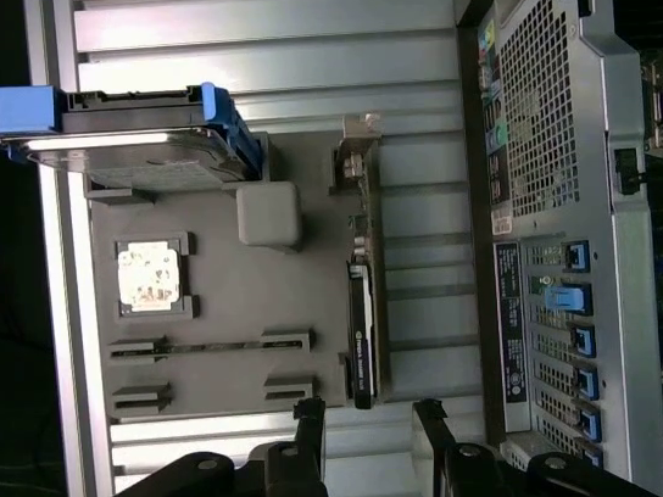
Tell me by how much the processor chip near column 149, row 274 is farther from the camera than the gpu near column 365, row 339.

6.2 centimetres.

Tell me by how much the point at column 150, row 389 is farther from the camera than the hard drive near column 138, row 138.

12.9 centimetres.

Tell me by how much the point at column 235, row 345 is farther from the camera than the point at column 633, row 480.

15.3 centimetres.

